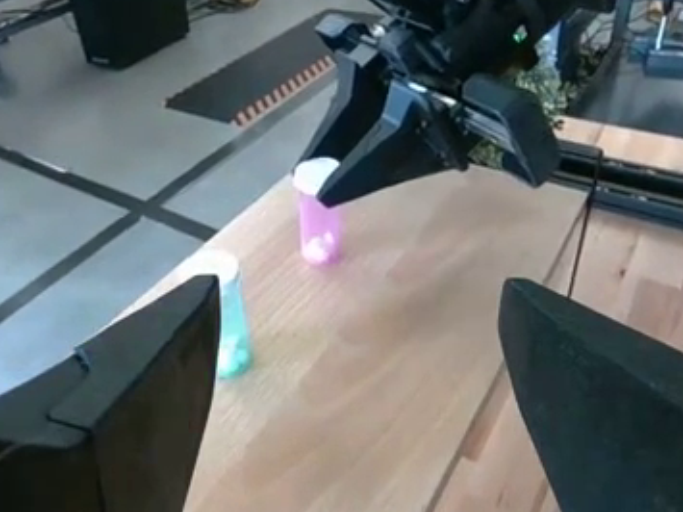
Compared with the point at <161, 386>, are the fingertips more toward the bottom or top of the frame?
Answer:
Top.
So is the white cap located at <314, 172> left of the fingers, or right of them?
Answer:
Left!
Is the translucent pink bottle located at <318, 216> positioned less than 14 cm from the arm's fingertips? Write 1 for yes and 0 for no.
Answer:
0
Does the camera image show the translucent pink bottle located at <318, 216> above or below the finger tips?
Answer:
Above.
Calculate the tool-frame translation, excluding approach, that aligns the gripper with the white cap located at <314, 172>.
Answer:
Left by 0.5 in, down by 2.1 in.
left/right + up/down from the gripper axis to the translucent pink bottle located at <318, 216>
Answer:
Left by 0.4 in, down by 3.0 in.
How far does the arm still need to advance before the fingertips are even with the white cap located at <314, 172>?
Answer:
Roughly 9.7 in.
